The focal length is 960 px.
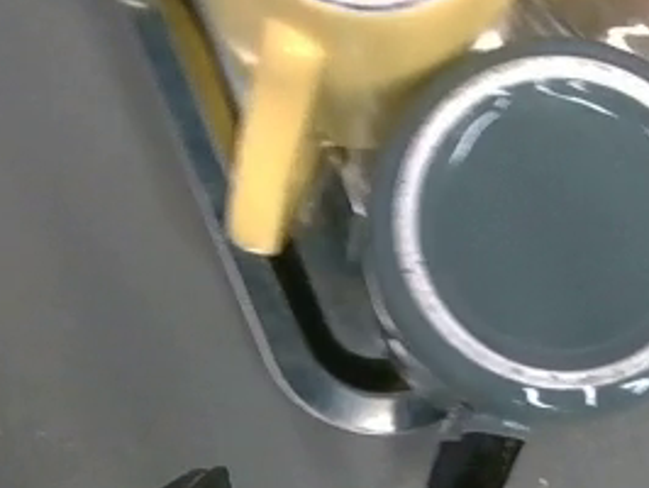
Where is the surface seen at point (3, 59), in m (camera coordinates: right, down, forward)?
(-0.090, -0.051, 0.296)

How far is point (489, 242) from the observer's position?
0.20 meters

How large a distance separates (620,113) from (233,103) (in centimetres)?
12.9

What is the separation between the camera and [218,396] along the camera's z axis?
0.29 m

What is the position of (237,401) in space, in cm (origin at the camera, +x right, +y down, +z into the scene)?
(-2.6, 4.8, 29.2)

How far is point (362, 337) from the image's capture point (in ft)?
0.95

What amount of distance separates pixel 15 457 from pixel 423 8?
186 mm

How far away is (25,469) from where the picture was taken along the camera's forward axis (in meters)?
0.29

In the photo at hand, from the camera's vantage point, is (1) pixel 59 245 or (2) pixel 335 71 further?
(1) pixel 59 245

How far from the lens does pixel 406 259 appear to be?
199 mm

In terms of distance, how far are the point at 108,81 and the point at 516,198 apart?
144mm

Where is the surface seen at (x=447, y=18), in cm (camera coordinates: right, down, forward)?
(2.5, -4.5, 19.7)

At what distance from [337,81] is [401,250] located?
0.04 m

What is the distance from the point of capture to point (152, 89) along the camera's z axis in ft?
0.97

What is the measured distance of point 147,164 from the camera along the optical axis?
294 millimetres

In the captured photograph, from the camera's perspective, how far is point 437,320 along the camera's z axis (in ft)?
0.64

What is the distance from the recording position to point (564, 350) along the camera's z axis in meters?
0.19

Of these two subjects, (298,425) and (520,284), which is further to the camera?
(298,425)

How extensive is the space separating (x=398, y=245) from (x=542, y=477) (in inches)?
5.00

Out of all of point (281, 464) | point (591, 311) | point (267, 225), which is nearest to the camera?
point (591, 311)

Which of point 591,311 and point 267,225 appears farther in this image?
point 267,225

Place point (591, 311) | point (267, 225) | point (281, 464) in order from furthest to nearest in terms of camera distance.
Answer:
point (281, 464), point (267, 225), point (591, 311)

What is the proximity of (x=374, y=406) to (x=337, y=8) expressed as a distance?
0.13 m
